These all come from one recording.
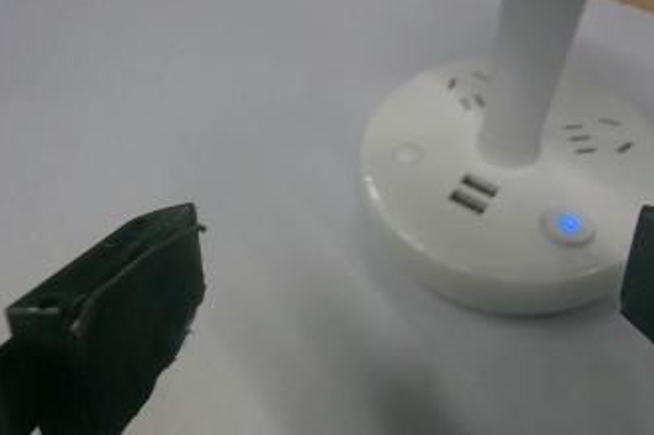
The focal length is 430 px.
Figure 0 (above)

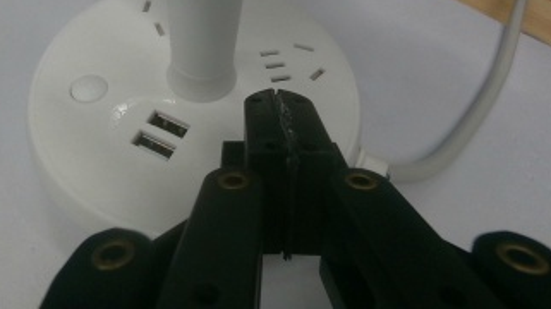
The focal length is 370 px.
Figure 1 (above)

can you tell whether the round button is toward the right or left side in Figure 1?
Left

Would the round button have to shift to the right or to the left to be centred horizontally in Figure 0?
Left

